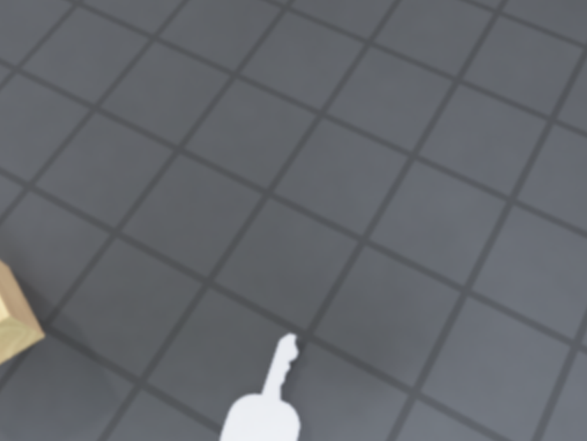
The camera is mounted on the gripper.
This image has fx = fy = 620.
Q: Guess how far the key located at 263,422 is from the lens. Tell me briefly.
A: The camera is 21.0 centimetres from the key located at 263,422.
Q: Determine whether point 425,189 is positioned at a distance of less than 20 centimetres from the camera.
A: nope
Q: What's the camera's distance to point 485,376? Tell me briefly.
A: Approximately 21.3 centimetres.
